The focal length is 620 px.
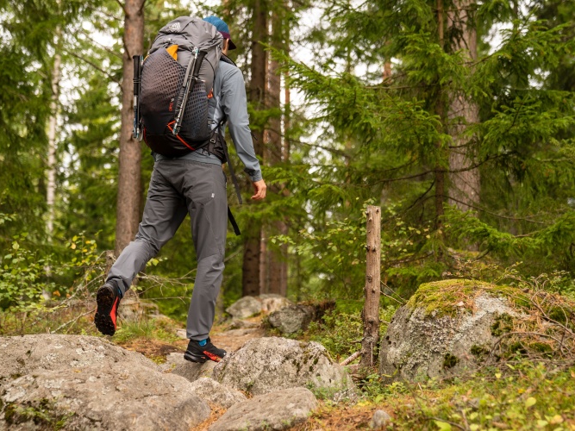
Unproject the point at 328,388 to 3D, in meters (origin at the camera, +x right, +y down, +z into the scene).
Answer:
(0.27, 1.15, 4.15)

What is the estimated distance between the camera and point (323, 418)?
346cm

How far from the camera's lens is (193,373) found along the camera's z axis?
4.95 m

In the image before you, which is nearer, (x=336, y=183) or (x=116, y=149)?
(x=336, y=183)

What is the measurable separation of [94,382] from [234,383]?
1.09m

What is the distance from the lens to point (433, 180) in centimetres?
802

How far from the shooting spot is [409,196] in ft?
29.2

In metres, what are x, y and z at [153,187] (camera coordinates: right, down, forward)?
(-1.06, -0.22, 4.83)

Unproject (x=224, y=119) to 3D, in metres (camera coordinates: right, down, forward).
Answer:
(-0.49, -0.75, 4.80)

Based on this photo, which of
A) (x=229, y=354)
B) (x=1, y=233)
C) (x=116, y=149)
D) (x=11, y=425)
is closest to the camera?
(x=11, y=425)

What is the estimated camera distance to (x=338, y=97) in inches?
277

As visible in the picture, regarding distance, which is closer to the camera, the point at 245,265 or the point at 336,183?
the point at 336,183

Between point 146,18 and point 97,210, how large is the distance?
674 cm

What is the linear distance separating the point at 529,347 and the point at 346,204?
4.48 metres

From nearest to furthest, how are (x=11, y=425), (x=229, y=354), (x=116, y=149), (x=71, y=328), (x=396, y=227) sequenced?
1. (x=11, y=425)
2. (x=229, y=354)
3. (x=71, y=328)
4. (x=396, y=227)
5. (x=116, y=149)

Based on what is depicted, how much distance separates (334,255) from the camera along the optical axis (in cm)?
777

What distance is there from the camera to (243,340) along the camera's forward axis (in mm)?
8096

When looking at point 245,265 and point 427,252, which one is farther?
point 245,265

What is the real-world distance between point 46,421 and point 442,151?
5446 mm

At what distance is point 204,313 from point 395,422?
194cm

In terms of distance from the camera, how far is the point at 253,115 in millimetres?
11960

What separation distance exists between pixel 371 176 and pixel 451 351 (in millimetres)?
4375

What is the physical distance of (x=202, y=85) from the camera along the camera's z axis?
4.47 m
